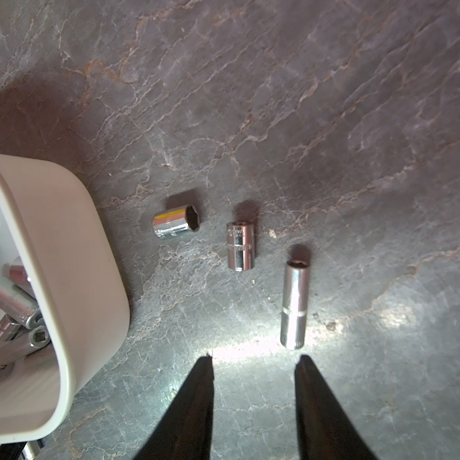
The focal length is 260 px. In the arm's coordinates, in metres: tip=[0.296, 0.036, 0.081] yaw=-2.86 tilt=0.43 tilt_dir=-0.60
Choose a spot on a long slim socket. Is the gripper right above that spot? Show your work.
Long slim socket: at (297, 267)
Where the gripper would land: (280, 302)
Gap right in the image ≈ 0.009 m
Gap up in the image ≈ 0.021 m
Image right, in the arm's axes = (cos(yaw), sin(yaw)) = (cos(-2.86), sin(-2.86)) = (-0.961, -0.278)
Image up, in the arm's axes = (-sin(yaw), cos(yaw)) = (0.278, -0.961)
Move = gap right × image right + gap up × image up = 0.009 × (-0.961, -0.278) + 0.021 × (0.278, -0.961) = (-0.003, -0.023) m
New position = tip + move = (0.296, 0.036) + (-0.003, -0.023) = (0.293, 0.013) m
Length of the move = √((-0.003)² + (-0.023)²) = 0.023 m
Lined up (within 0.02 m)? 0.023 ≥ 0.02, so no
